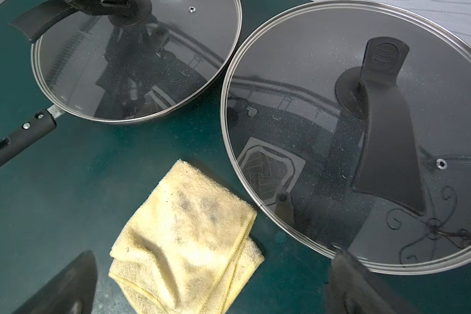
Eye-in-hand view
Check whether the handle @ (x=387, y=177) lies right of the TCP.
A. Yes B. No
A
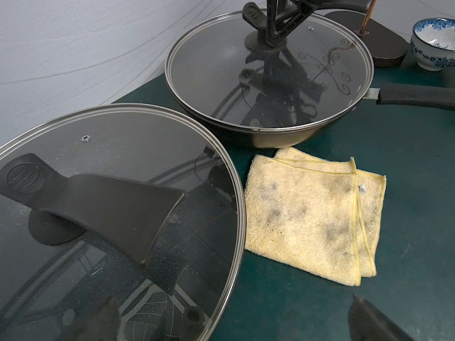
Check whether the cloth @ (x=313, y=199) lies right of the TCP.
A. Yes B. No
A
